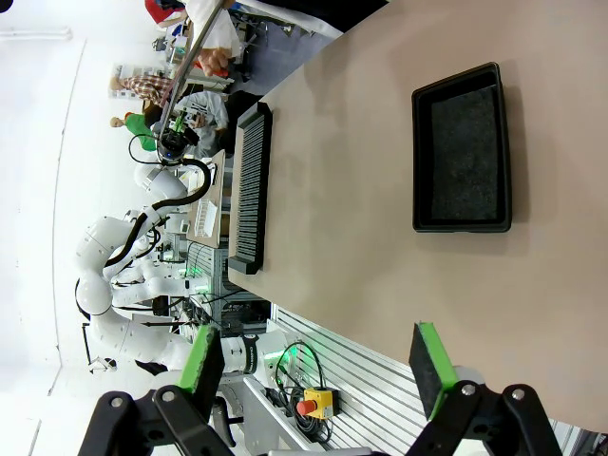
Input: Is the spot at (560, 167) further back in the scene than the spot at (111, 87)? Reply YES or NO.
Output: NO
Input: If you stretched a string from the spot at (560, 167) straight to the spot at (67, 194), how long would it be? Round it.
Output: 5.4 meters
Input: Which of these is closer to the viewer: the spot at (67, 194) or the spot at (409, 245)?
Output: The spot at (409, 245)
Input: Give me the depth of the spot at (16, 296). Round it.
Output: 3.7 meters
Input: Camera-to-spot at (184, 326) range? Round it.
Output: 2.6 meters
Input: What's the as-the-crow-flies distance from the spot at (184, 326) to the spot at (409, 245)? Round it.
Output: 2.6 meters
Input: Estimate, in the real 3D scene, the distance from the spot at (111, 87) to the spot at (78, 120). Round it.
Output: 0.7 meters
